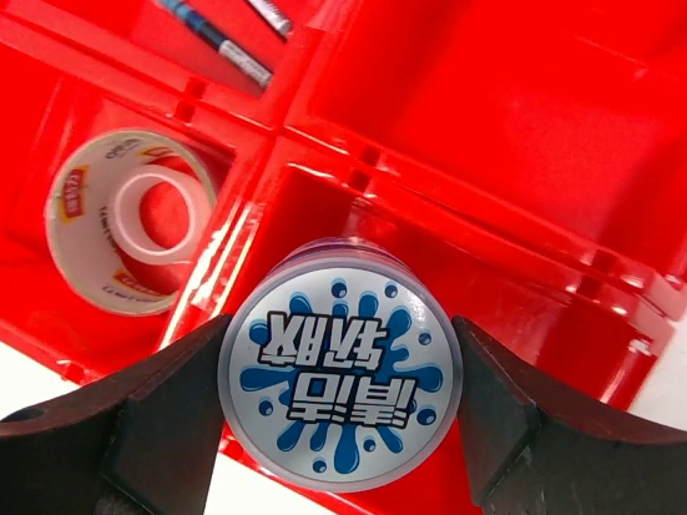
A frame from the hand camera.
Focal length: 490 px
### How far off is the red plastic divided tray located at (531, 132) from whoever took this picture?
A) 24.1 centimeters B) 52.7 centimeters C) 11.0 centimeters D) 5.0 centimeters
A)

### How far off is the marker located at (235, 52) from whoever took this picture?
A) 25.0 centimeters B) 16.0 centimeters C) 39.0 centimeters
A)

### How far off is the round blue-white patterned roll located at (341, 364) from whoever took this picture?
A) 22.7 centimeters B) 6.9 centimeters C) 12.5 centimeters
C)

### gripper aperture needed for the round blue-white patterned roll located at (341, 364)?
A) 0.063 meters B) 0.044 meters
A)

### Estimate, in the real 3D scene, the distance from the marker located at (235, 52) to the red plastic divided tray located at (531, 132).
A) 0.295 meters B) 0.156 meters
B)

